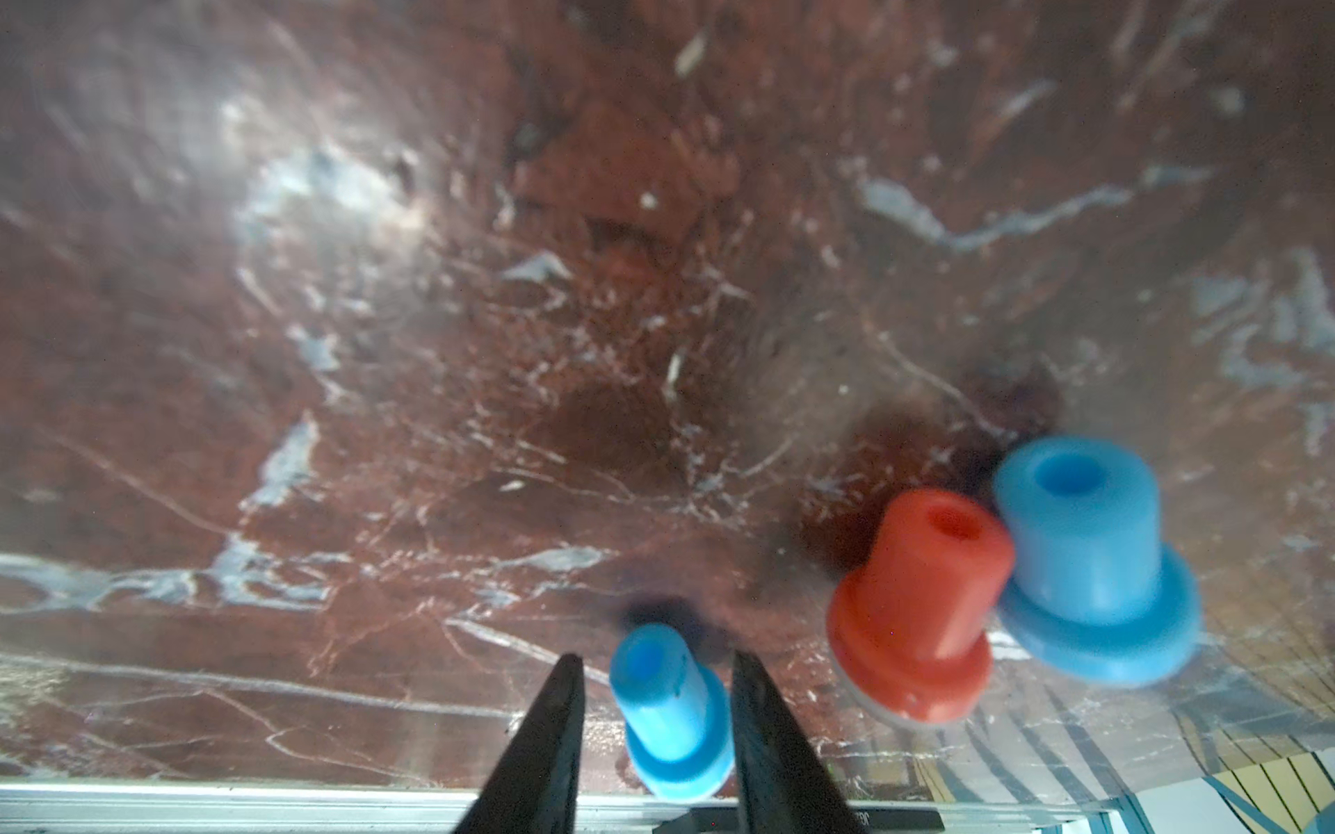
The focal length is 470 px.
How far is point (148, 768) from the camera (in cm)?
14.5
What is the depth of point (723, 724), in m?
0.106
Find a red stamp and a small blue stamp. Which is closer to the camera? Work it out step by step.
Red stamp: pixel (918, 607), depth ≈ 7.3 cm
Small blue stamp: pixel (668, 711), depth ≈ 9.3 cm
Comparison: 7.3 < 9.3
Closer: red stamp
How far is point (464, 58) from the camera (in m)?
0.038
